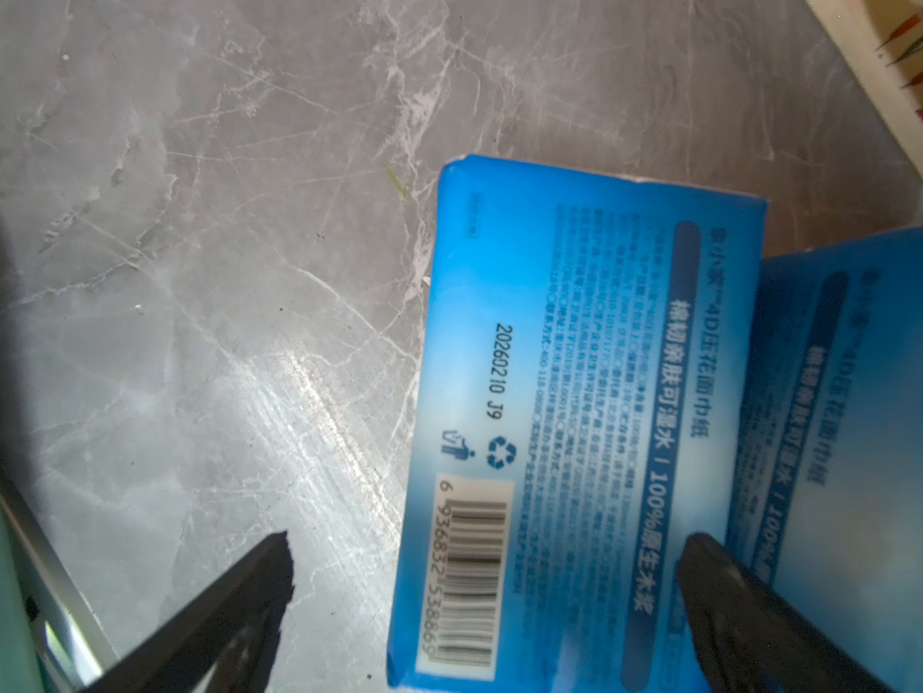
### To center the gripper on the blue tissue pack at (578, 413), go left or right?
For the blue tissue pack at (578, 413), it's right.

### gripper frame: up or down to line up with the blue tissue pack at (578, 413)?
Shift up.

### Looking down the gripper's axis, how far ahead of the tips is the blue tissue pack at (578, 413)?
I'd say 0.6in.

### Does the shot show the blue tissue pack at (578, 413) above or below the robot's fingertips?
In the shot, the blue tissue pack at (578, 413) is above the robot's fingertips.

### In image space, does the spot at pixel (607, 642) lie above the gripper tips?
No.

